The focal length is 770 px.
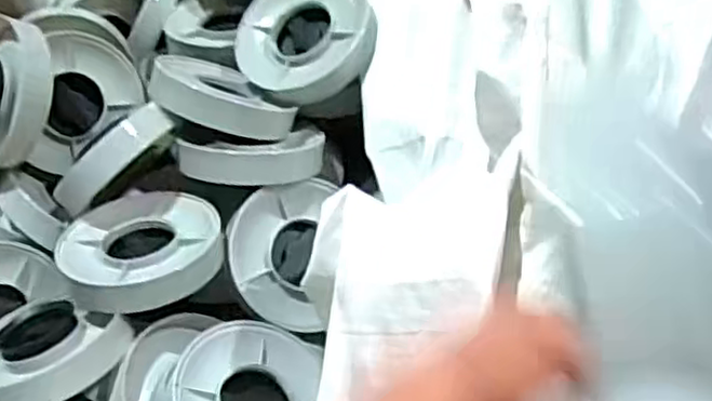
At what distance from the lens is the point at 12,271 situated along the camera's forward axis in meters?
0.762

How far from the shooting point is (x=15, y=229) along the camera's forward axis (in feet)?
2.638

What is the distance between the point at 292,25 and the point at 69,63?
250 millimetres

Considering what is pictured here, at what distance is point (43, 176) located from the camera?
0.828 metres

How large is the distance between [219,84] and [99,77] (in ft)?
0.463

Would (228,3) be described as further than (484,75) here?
Yes

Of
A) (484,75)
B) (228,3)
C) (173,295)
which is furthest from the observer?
(228,3)

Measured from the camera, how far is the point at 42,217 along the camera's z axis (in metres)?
0.804

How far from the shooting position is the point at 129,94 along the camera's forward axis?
0.881 m

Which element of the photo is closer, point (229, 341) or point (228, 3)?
point (229, 341)

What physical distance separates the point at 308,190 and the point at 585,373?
0.589 meters

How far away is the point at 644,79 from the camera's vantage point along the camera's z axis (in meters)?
0.594

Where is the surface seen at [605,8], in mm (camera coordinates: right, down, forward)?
(219, -169, 698)

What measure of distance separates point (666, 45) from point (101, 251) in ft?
1.735

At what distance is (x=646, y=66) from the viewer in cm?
60.9

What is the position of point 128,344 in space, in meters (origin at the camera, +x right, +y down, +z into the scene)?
(-0.210, 0.132, 0.694)

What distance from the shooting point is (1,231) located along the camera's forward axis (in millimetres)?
783

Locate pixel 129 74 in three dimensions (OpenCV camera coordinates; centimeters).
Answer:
(-26.2, -14.6, 88.5)

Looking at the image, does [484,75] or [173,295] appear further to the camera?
[173,295]

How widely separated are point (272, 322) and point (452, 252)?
0.719 ft

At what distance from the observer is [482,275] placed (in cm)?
56.6

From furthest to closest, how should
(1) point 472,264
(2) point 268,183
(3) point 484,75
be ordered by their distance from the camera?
(2) point 268,183
(3) point 484,75
(1) point 472,264

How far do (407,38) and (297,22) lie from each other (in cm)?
14.4
